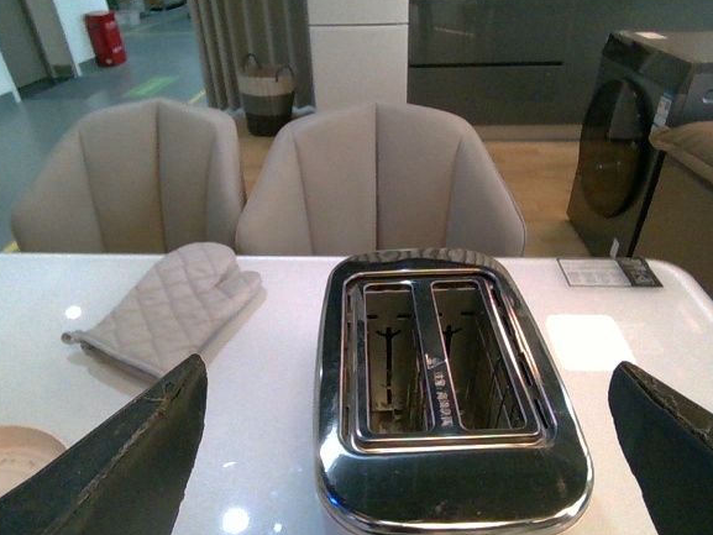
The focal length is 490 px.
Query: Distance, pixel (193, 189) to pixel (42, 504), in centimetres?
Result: 94.5 centimetres
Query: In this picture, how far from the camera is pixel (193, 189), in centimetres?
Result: Around 94.9 centimetres.
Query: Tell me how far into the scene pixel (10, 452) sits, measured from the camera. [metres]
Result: It's roughly 0.477 metres from the lens.
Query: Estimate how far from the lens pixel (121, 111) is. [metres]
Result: It's about 0.963 metres away.
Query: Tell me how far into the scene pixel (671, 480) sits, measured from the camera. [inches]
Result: About 3.2 inches from the camera.
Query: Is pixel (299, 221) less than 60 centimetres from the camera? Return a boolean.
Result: False
